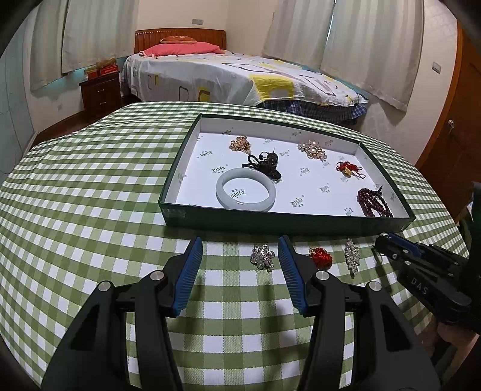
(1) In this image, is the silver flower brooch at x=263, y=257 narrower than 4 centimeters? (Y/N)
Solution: Y
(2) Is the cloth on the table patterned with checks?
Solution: Yes, it is checked.
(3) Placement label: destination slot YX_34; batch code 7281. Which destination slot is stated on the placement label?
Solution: The stated destination slot is YX_34.
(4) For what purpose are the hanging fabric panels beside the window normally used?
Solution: They are curtains, normally used to block light and provide privacy.
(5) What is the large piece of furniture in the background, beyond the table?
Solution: It is a bed.
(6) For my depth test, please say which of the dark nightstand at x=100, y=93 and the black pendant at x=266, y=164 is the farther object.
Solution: The dark nightstand
